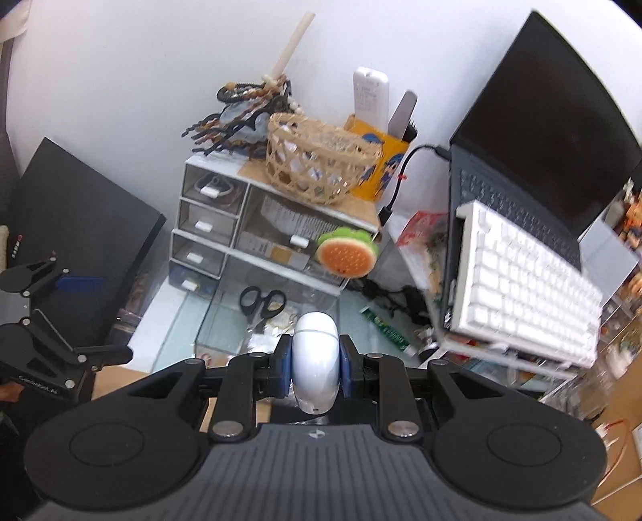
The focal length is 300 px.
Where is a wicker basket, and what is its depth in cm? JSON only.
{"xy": [315, 160], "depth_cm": 25.5}
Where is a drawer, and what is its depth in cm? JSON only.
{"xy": [206, 259], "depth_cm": 35.5}
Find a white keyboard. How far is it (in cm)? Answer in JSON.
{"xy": [518, 293], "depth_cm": 27.0}
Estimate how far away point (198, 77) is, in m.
0.35
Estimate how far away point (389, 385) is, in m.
0.08
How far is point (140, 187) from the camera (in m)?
0.46
